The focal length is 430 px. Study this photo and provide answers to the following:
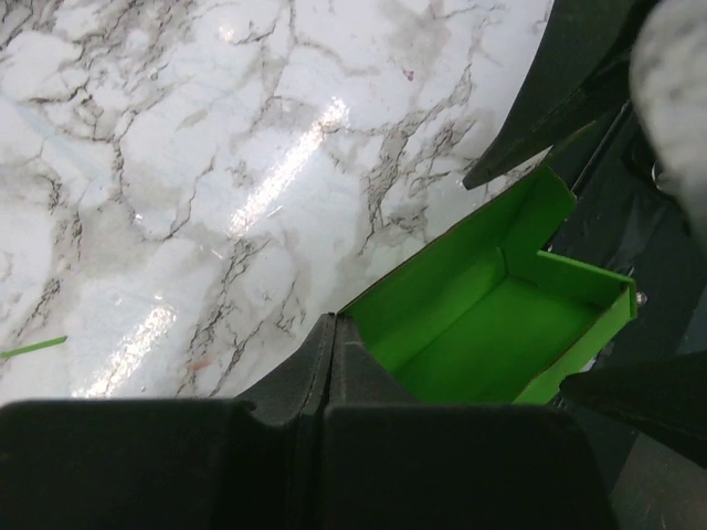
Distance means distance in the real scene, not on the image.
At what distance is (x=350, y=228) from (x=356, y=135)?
2.33 inches

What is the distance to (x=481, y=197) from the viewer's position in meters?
0.284

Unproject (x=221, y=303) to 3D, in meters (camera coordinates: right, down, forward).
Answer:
(-0.073, 0.018, 0.233)

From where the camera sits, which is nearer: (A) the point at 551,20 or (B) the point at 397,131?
(A) the point at 551,20

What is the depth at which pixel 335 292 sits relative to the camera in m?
0.250

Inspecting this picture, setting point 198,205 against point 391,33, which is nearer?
point 198,205

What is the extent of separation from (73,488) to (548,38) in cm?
12.0

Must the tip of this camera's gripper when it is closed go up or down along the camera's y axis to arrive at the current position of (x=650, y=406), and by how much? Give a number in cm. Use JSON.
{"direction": "down", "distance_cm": 2.3}

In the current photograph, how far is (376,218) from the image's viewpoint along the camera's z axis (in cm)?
26.3

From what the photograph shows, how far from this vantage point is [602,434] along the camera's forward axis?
0.279 meters

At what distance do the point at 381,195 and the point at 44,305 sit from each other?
18.9 centimetres

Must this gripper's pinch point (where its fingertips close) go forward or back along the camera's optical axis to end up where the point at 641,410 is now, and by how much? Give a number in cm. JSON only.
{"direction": "back", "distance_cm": 1.8}

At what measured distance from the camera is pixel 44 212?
0.217 meters

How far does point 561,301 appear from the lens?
234mm

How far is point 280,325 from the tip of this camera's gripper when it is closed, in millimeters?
98

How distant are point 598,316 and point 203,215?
21.4cm

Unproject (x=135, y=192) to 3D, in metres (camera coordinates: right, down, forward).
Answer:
(-0.118, -0.042, 0.230)

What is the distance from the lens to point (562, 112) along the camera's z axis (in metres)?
0.111

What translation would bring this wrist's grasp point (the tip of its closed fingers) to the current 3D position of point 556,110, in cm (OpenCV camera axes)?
(5.8, -6.0, -3.8)

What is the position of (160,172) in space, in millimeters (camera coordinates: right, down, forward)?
(-107, -53, 235)

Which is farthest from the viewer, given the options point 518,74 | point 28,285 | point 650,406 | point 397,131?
point 518,74

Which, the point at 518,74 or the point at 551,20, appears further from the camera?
the point at 518,74

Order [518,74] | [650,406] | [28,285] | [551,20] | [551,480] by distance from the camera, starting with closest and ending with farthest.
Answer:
[551,480]
[551,20]
[650,406]
[28,285]
[518,74]

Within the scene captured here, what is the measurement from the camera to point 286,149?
25.5cm

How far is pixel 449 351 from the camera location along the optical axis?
23.6 centimetres

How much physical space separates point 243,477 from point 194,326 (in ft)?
0.664

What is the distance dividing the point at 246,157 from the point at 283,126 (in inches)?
1.16
